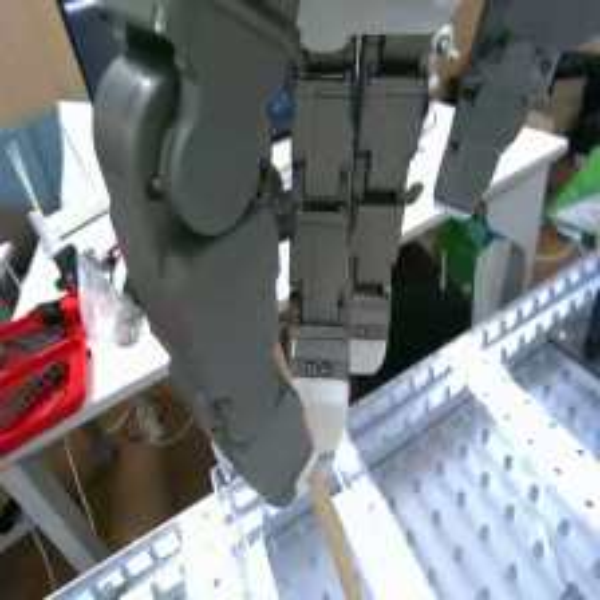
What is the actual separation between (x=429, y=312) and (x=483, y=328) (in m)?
0.537

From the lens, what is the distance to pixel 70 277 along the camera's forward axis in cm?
81.5

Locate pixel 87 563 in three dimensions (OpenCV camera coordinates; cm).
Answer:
(-41.3, 38.2, 69.4)

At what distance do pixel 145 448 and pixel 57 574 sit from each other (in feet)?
1.283

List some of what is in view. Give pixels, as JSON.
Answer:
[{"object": "chopstick", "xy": [330, 515]}]

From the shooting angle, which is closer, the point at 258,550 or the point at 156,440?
the point at 258,550

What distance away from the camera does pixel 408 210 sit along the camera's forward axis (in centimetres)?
74.3

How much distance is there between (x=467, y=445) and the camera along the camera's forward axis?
33.3cm

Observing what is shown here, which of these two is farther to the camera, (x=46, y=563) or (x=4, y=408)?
(x=46, y=563)

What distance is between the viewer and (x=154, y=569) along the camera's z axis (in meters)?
0.324

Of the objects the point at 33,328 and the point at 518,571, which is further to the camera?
the point at 33,328

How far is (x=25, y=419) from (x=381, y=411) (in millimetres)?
549

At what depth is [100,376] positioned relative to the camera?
0.605 metres

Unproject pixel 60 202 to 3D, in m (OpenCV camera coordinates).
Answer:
(-1.328, -0.395, 1.985)

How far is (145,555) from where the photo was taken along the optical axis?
1.079 ft

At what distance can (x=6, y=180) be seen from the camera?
186.8 centimetres

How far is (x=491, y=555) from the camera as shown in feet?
0.892

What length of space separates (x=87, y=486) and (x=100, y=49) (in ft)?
3.901
